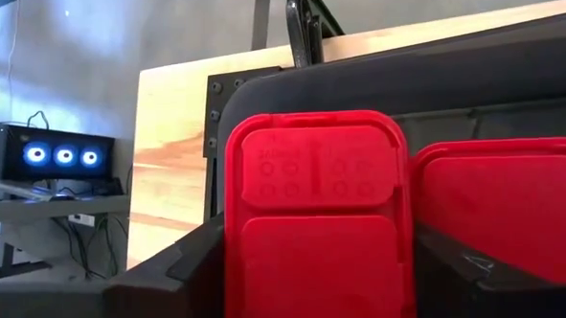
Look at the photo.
the red blocky spice container at [317, 226] z distance from camera:
0.078 metres
the spot at [295, 35] z distance from camera:
0.170 metres
the spot at [53, 78] z distance from camera:
2.153 metres
the spot at [464, 116] z distance from camera:
0.158 metres
the spot at [41, 100] z distance from camera:
2.214 metres
the spot at [197, 131] z distance from camera:
0.255 metres
straight-line distance the red blocky spice container at [317, 226] to the spot at [295, 35]:
0.125 metres
the spot at [70, 218] distance from viewpoint:
1.407 metres
